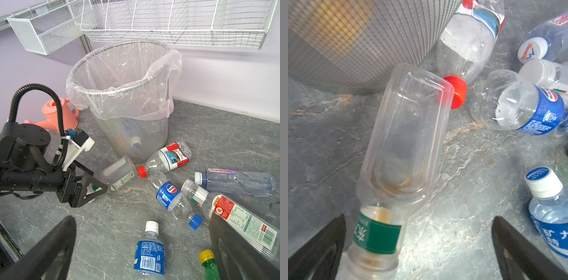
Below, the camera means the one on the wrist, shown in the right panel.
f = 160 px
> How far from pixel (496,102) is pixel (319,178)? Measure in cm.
Roughly 19.2 cm in a straight line.
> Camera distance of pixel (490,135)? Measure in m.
I'd say 0.224 m.
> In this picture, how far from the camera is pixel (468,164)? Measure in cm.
About 20.3 cm.
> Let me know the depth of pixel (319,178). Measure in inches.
The camera is 5.4 in from pixel (319,178).
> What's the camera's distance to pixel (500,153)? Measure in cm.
About 22.6 cm from the camera.
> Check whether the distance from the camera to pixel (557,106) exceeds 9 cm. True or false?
true
